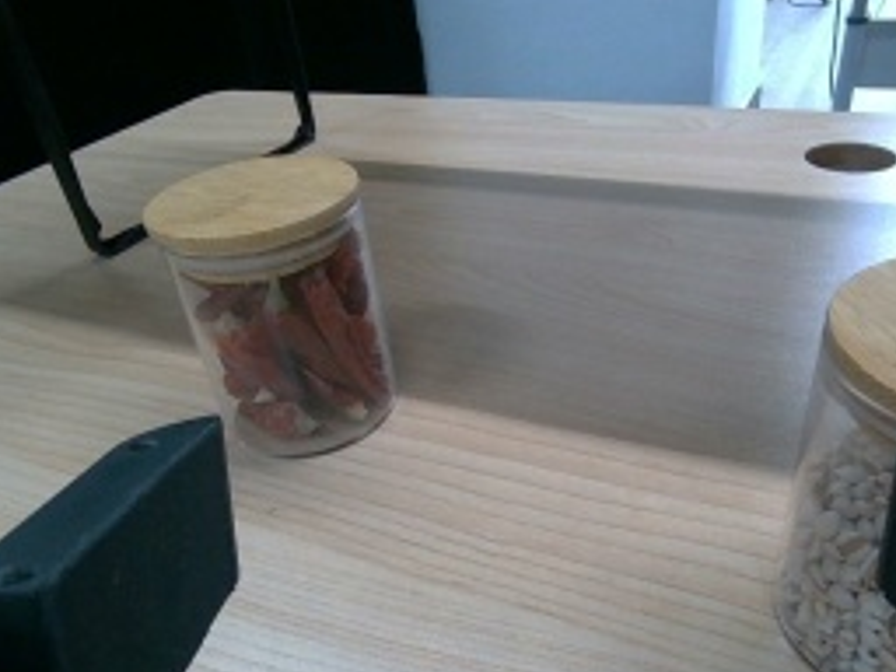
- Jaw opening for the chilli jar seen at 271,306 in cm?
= 6.1
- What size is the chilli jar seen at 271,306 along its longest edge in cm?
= 10.1
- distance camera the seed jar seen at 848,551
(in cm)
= 16.0
